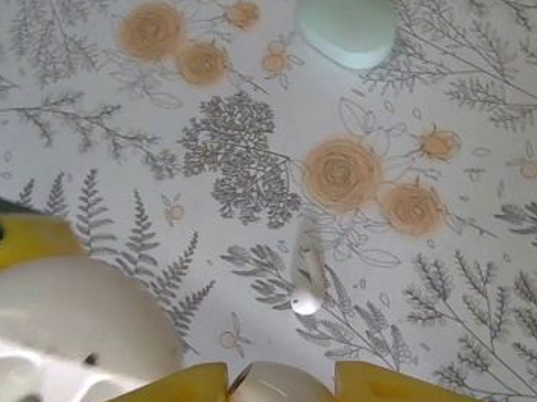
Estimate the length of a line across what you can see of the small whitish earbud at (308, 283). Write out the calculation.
Physical size ≈ 3.3 cm
Edge pixels: (308, 248), (308, 314)
Apparent size = 314 - 248 = 66 px
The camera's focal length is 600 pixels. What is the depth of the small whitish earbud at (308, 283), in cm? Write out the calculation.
Depth = focal length · physical size / apparent size = 600 · 3.3 / 66 = 30.0 cm
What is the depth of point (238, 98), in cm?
34.3
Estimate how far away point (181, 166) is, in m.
0.334
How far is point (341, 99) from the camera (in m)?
0.335
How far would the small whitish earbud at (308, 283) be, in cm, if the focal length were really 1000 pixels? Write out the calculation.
Depth = focal length · physical size / apparent size = 1000 · 3.3 / 66 = 50.0 cm
